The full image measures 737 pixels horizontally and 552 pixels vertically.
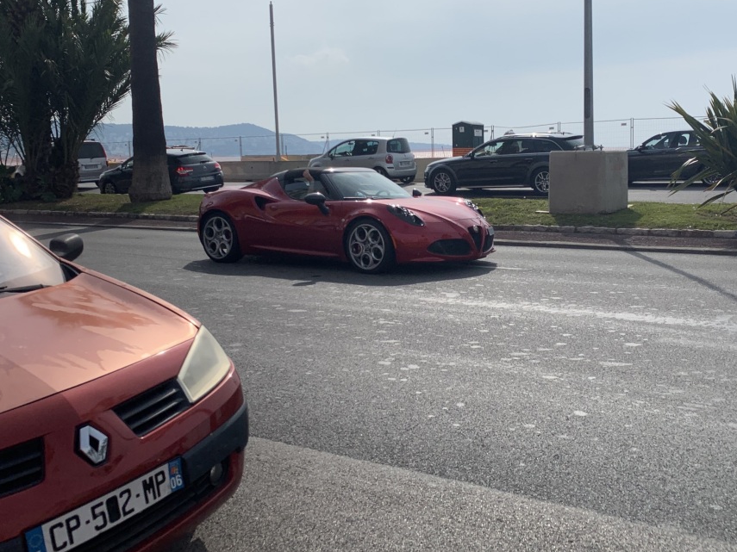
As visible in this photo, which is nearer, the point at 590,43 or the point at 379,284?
the point at 379,284

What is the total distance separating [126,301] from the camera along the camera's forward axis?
137 inches

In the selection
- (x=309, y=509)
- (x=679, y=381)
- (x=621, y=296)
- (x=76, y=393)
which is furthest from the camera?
(x=621, y=296)

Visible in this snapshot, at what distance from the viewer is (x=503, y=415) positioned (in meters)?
4.47

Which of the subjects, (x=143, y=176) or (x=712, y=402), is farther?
(x=143, y=176)

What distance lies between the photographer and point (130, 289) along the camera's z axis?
3695 millimetres

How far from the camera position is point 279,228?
10.3 meters

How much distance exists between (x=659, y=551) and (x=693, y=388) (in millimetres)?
2017

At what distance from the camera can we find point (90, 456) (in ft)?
8.31

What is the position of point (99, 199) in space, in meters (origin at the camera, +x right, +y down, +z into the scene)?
(-6.86, -1.98, 21.52)

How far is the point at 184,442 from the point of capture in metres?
2.81

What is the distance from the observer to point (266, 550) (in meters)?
3.19

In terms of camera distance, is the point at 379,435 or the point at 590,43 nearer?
the point at 379,435

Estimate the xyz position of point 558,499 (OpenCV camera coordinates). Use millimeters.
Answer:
(797, 934, 3453)

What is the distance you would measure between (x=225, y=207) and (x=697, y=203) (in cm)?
896

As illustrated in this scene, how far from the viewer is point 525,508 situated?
3383mm

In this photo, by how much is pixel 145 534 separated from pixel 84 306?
3.36 feet

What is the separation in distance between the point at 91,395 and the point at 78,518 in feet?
1.19

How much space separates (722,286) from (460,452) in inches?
206

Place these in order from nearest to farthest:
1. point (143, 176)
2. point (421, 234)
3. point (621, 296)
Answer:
point (621, 296)
point (421, 234)
point (143, 176)

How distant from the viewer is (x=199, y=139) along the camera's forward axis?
43.4 meters

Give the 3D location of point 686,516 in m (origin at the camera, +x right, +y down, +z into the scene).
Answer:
(1.26, 0.95, 3.24)

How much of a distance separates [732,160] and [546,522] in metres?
10.8
